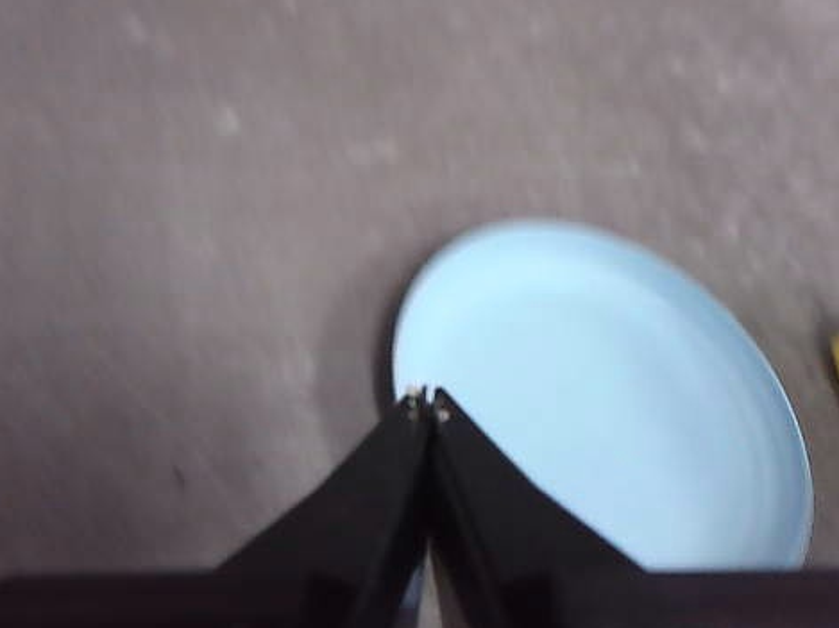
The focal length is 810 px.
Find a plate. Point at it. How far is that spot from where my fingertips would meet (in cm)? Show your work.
Where the fingertips would meet: pixel (426, 415), depth ≈ 13.3 cm
Plate: pixel (618, 383), depth ≈ 40.5 cm
Forward = object depth - fingertip depth = 40.5 - 13.3 = 27.2 cm
Right of the fingertips ≈ 9.5 cm
Down from the fingertips ≈ 3.9 cm
Distance = sqrt(forward^2 + right^2 + down^2) = sqrt(27.2^2 + 9.5^2 + 3.9^2) = 29.1 cm
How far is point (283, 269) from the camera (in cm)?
38.4
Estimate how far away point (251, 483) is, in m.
0.315
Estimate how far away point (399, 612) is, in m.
0.101
